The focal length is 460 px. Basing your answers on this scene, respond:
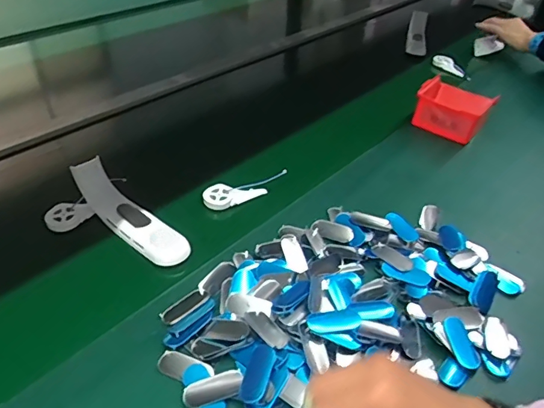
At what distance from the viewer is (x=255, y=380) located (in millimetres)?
433

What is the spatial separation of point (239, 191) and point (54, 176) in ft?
4.817

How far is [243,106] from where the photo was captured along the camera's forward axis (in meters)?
2.051

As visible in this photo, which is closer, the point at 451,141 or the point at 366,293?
the point at 366,293

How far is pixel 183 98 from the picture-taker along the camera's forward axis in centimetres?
207.0

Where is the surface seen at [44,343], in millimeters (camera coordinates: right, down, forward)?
(-341, 210, 703)

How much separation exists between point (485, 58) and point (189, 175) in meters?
1.573

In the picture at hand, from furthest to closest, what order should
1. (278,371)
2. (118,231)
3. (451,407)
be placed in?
(118,231)
(278,371)
(451,407)

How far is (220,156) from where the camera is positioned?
2.206 meters

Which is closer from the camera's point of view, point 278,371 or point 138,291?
point 278,371

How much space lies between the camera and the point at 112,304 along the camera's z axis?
74.7cm

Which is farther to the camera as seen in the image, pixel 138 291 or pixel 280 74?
pixel 280 74

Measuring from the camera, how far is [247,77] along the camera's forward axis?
195.5cm

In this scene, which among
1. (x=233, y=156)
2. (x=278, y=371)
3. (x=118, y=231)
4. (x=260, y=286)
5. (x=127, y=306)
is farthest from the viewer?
(x=233, y=156)

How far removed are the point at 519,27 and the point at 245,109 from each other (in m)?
1.216

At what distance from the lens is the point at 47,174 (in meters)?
1.878

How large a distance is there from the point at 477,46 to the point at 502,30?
6.8 cm

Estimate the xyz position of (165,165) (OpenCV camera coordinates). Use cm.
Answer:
(-52.4, -18.9, 229.2)

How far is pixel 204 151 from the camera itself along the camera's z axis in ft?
7.308

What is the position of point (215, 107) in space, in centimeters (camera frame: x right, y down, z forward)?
(-25.3, -43.0, 205.9)

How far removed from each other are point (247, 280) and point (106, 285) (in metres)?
0.332

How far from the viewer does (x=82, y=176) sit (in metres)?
0.627

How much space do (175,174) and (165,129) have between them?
25.8 centimetres
